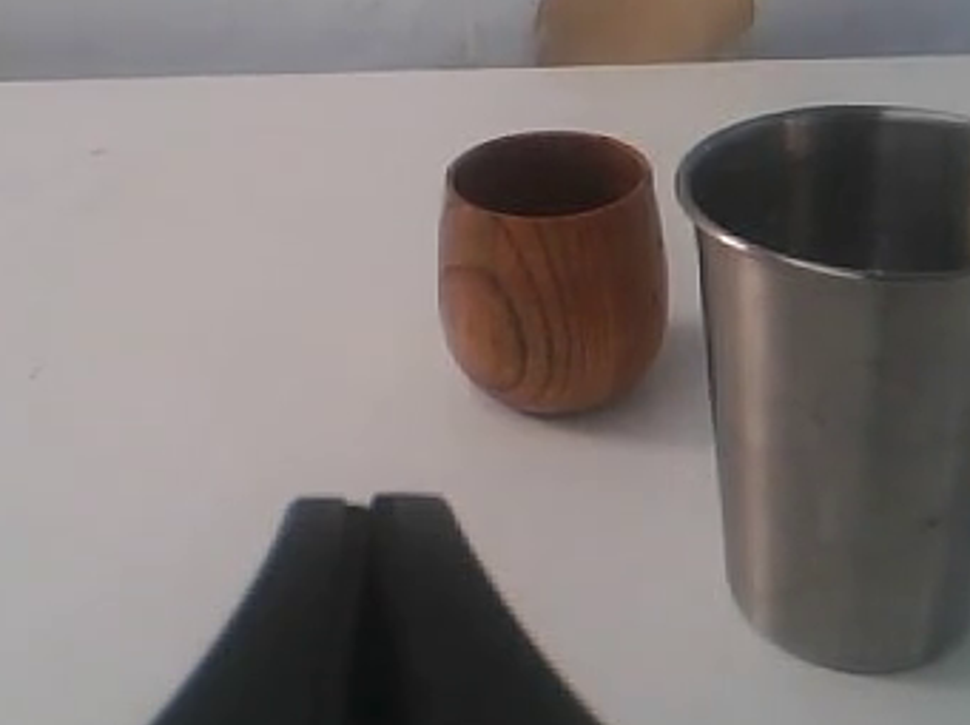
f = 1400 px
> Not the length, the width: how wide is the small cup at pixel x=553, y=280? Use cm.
Approx. 6.7 centimetres
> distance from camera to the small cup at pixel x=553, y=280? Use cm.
Approx. 40.4 centimetres
